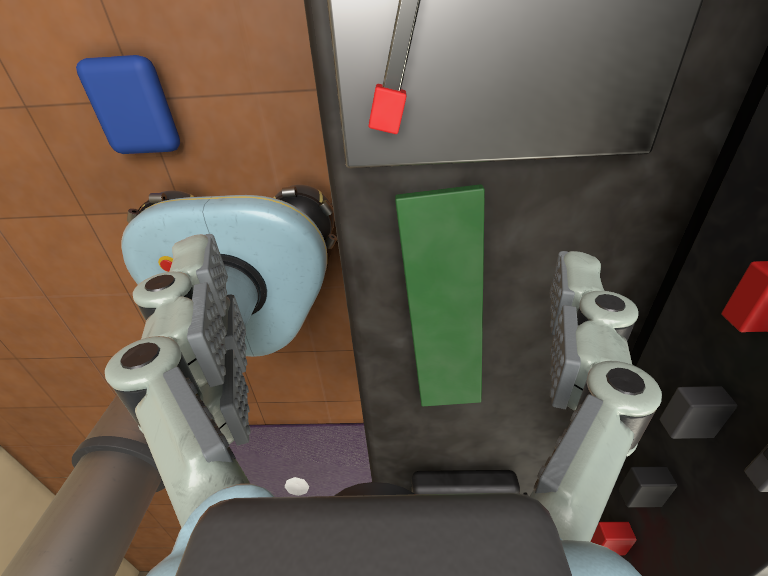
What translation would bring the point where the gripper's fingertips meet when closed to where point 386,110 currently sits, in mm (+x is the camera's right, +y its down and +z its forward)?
(0, -131, 151)

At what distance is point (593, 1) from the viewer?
0.270 m

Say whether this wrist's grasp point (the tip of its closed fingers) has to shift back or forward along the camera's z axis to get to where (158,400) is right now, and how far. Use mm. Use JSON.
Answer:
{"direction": "back", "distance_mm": 69}

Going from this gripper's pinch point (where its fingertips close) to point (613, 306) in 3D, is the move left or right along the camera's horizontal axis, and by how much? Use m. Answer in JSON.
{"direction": "right", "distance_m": 0.062}

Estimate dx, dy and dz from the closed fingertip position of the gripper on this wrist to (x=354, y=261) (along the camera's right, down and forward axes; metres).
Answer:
(-0.033, -0.024, 0.262)

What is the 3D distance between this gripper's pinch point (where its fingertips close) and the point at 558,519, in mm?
92

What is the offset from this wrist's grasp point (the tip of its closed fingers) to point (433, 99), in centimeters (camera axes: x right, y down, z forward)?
(3.7, -14.5, 16.2)

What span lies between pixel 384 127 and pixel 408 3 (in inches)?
3.13

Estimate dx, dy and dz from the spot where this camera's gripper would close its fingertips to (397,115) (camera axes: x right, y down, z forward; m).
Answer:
(0.008, -0.128, 0.153)

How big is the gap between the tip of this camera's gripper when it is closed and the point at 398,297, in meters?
0.289

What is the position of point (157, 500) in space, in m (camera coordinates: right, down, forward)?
(-1.292, 1.212, 2.236)

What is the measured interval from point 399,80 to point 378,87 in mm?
17

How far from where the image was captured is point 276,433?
180.0cm

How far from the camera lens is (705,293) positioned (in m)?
0.329

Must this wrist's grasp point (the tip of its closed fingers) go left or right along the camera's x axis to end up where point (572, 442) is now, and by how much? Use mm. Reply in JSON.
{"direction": "right", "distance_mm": 35}

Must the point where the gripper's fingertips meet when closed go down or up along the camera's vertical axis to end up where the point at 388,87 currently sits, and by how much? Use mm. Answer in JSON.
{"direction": "up", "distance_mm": 146}

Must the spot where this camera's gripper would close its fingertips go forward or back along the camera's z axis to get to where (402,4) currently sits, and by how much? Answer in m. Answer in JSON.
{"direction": "forward", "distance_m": 0.117}

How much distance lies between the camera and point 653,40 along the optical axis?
282mm

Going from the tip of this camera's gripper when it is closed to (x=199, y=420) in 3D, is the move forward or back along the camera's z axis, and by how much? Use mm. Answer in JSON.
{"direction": "back", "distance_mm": 74}
